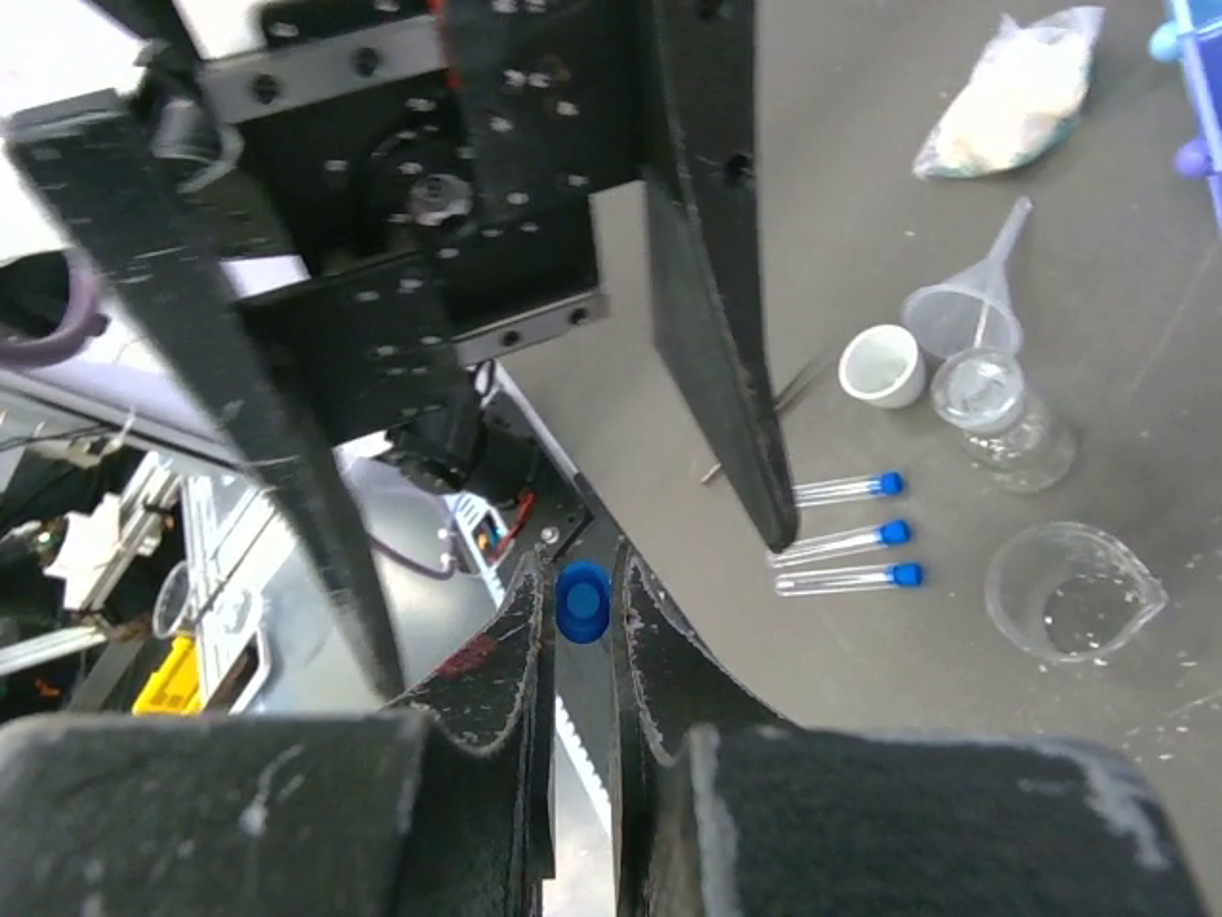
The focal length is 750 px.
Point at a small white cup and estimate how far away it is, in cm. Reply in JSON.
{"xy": [883, 365], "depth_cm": 43.5}
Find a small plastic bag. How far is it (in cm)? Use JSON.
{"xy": [1003, 86], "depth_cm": 43.2}
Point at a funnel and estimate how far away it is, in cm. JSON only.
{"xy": [965, 306], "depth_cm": 40.3}
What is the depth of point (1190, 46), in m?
0.33
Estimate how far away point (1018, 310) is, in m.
0.42
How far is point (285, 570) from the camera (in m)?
0.91
